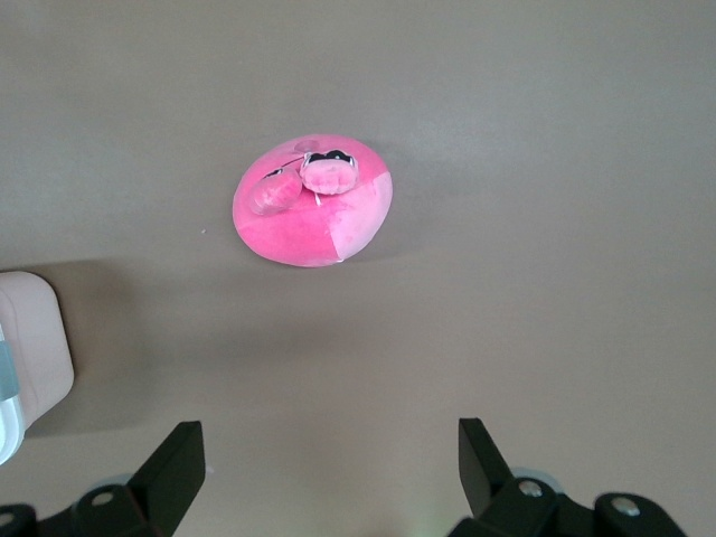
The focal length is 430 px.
**Question:** Camera-to-surface at 258,96 range, in cm? Round it.
**Answer:** 56 cm

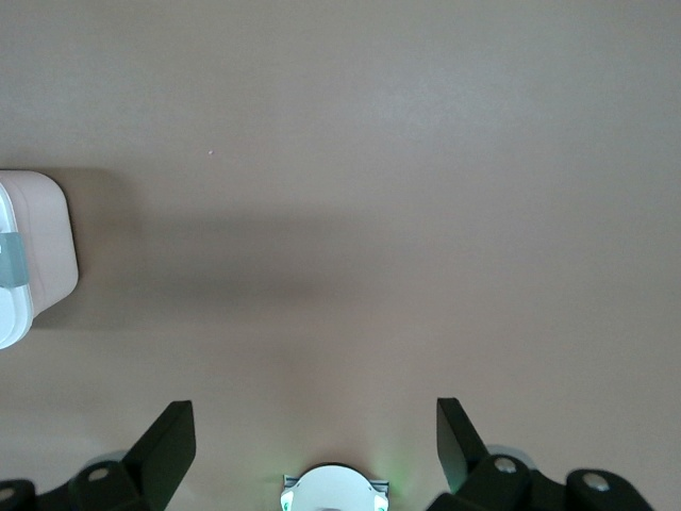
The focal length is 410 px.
**Question:** Camera-to-surface at 620,198 range, in cm? Round it.
**Answer:** 58 cm

